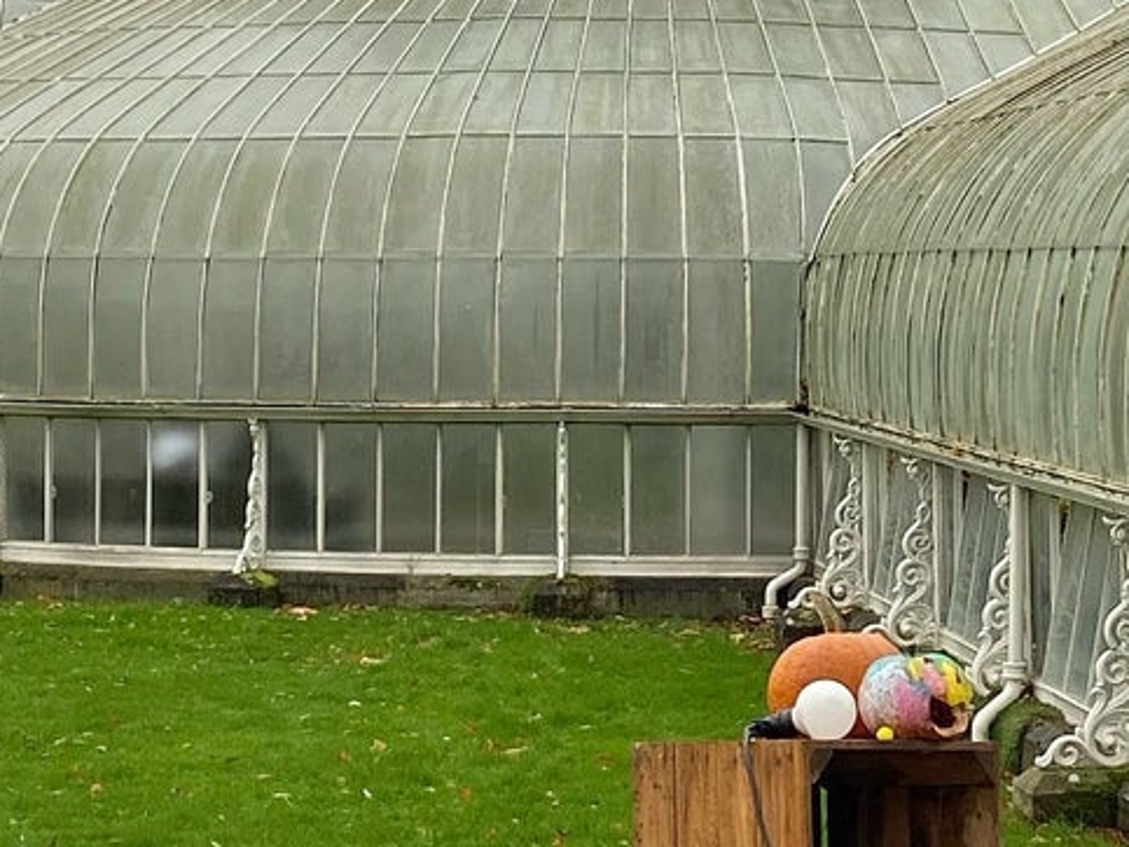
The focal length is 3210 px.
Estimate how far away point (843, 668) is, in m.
7.863
